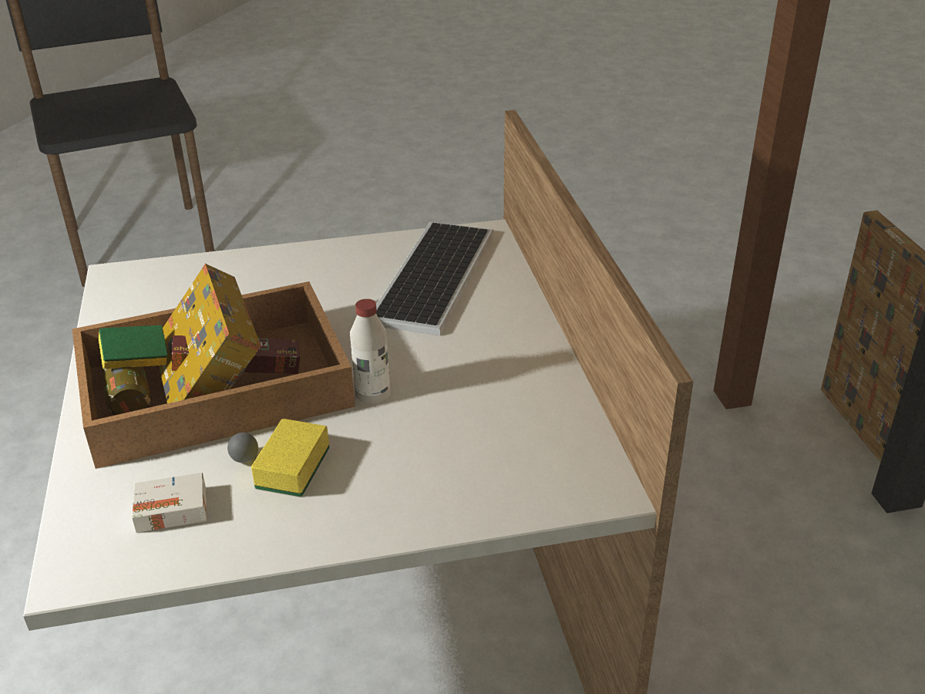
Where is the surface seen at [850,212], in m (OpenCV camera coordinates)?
(1.303, -0.451, 3.387)

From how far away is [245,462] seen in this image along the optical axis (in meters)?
1.42

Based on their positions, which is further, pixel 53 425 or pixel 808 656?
pixel 53 425

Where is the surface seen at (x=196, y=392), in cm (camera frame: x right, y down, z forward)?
(-38.2, 6.5, 144.7)

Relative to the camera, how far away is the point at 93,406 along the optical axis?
1.49 m

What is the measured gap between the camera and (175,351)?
1489mm

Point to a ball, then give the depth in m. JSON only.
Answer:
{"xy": [243, 447], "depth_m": 1.404}

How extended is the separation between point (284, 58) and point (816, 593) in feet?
11.74

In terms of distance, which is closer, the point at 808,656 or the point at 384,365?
the point at 384,365

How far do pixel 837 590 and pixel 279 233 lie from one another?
2053mm

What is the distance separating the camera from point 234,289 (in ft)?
5.12

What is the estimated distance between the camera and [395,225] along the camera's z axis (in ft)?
10.99

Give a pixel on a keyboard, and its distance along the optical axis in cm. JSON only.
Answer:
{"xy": [432, 277], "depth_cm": 180.3}

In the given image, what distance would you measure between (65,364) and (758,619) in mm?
1881

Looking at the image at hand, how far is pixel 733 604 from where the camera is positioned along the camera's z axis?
203.0 centimetres

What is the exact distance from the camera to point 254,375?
159.4 cm

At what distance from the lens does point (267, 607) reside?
2038 mm

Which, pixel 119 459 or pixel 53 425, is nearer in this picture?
pixel 119 459

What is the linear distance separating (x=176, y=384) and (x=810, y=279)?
2.15 m
